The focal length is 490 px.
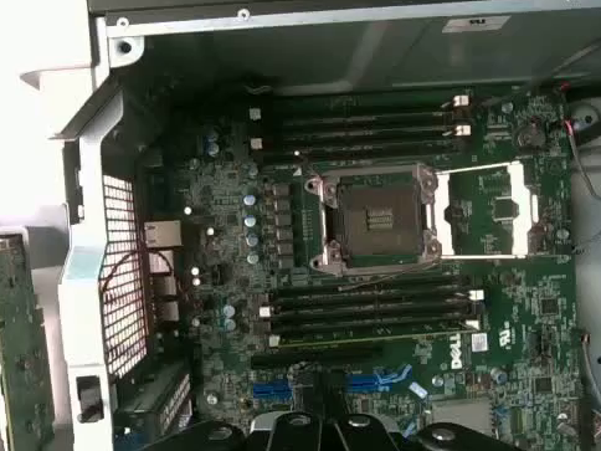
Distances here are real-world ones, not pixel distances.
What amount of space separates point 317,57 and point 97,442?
227 mm

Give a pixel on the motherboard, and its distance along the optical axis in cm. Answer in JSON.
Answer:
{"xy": [523, 323], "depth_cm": 35.7}

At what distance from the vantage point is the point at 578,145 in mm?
371

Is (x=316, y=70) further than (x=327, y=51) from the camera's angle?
Yes

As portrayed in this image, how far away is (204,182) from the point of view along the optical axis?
34.9cm

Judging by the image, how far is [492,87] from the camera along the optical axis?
0.354m

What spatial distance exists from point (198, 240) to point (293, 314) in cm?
8.6

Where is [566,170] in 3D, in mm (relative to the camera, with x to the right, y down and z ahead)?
(194, -40, 359)

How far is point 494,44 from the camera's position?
0.914ft

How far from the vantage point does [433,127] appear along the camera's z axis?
0.352 metres

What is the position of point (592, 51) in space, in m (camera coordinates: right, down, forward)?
(0.166, -0.099, 0.281)

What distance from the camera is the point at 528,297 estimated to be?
0.357 metres

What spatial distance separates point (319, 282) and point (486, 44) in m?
0.184

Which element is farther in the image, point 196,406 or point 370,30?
point 196,406

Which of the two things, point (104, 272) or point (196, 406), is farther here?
point (196, 406)

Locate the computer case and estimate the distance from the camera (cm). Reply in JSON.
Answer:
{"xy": [83, 278], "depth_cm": 19.8}

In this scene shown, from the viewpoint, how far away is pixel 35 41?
0.197m

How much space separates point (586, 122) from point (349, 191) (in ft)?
0.624

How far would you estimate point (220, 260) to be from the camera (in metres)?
0.348
